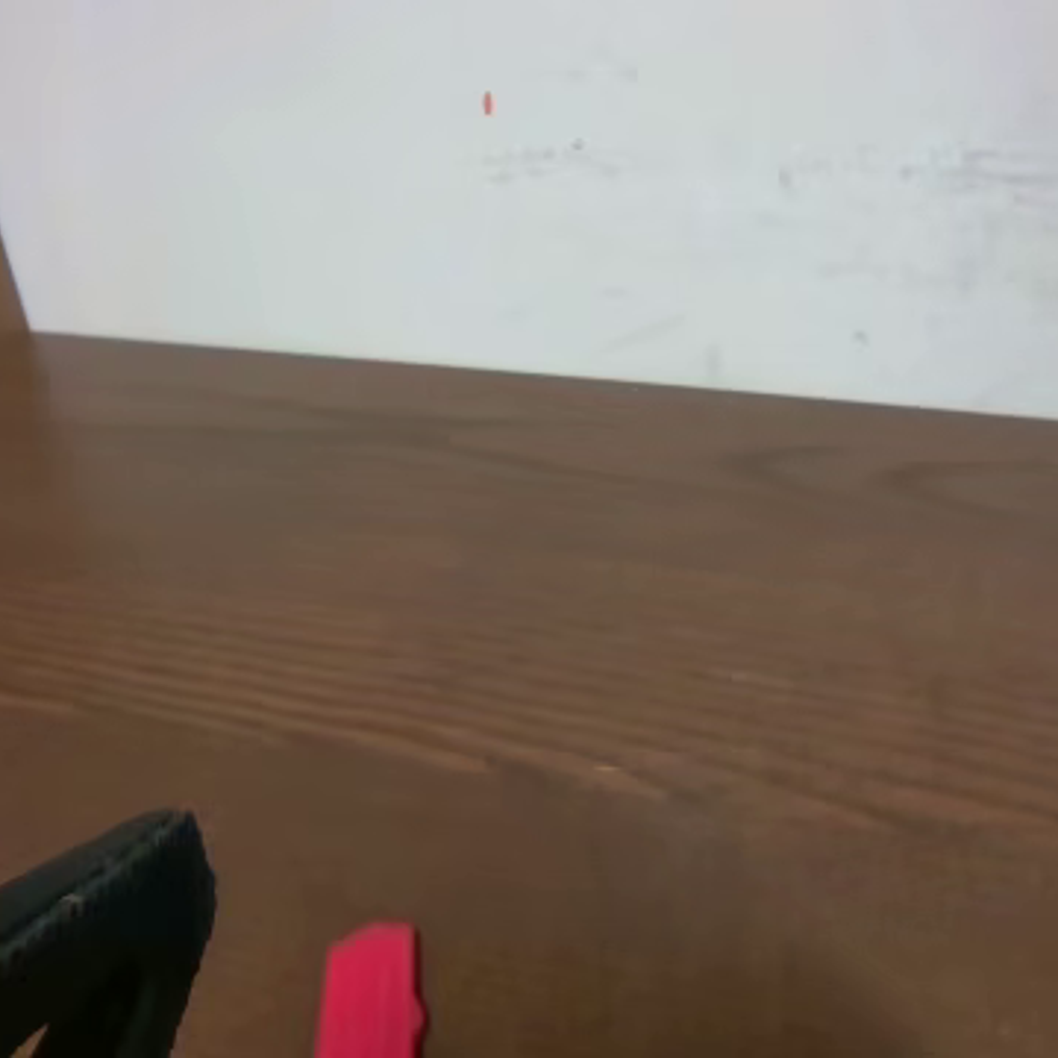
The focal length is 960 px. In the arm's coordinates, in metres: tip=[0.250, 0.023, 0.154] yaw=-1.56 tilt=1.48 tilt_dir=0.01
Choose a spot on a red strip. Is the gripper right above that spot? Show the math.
Red strip: at (374, 1009)
Going straight down, the gripper lands: below the image
Offset right in the image: about -0.067 m
Offset up in the image: about 0.083 m
Image right, in the arm's axes = (cos(yaw), sin(yaw)) = (cos(-1.56), sin(-1.56)) = (0.011, -1.000)
Image up, in the arm's axes = (-sin(yaw), cos(yaw)) = (1.000, 0.011)
Move = offset right * image right + offset up * image up = -0.067 * (0.011, -1.000) + 0.083 * (1.000, 0.011) = (0.082, 0.068) m
Goal = tip + move = (0.250, 0.023) + (0.082, 0.068) = (0.332, 0.091) m
Distance to move = sqrt(0.082^2 + 0.068^2) = 0.107 m
Lined up (within 0.02 m)? 0.107 >= 0.02, so no
